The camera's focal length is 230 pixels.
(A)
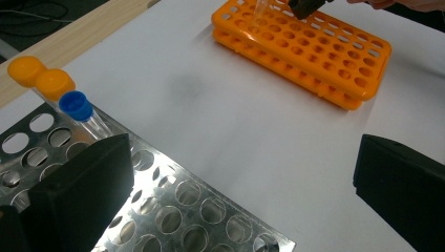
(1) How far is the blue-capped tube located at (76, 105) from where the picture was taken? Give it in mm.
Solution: Around 148 mm.
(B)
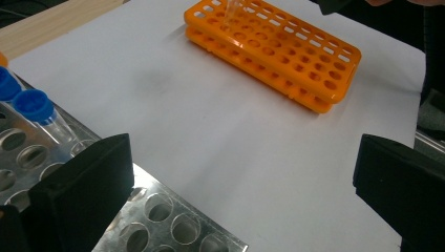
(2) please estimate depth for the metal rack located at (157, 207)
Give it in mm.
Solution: Around 154 mm.
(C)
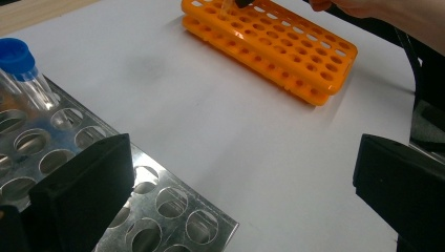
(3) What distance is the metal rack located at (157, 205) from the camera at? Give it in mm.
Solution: Around 135 mm.
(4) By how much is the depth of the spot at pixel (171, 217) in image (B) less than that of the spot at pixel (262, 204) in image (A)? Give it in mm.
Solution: 95 mm.
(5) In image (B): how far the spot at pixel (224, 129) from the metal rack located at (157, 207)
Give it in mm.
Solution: Around 145 mm.
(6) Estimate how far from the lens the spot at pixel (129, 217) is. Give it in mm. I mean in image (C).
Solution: Around 128 mm.
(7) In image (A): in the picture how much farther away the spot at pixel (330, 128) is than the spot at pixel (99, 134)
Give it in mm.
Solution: Around 112 mm.
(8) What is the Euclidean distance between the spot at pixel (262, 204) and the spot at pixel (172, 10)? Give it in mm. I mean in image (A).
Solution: Around 350 mm.
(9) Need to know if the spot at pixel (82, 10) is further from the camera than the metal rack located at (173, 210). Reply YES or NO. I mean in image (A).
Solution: YES.
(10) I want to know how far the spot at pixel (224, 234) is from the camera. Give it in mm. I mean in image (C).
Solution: Around 133 mm.
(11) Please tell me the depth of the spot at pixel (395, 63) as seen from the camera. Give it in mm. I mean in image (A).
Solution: Around 379 mm.
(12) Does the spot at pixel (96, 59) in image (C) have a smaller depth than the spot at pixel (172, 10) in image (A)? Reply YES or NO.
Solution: YES.
